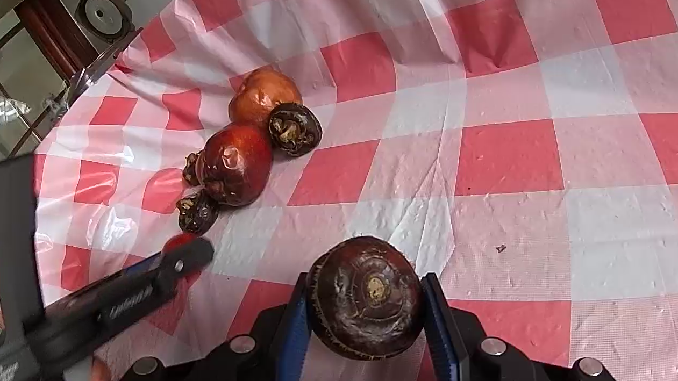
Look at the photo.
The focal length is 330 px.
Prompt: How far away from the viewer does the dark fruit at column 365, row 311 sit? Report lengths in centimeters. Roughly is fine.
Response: 10 centimeters

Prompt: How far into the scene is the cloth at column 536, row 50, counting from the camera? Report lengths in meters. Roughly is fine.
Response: 0.19 meters

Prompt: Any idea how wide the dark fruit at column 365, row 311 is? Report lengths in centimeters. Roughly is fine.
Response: 4 centimeters

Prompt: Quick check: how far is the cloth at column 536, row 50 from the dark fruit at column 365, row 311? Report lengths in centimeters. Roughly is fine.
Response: 21 centimeters

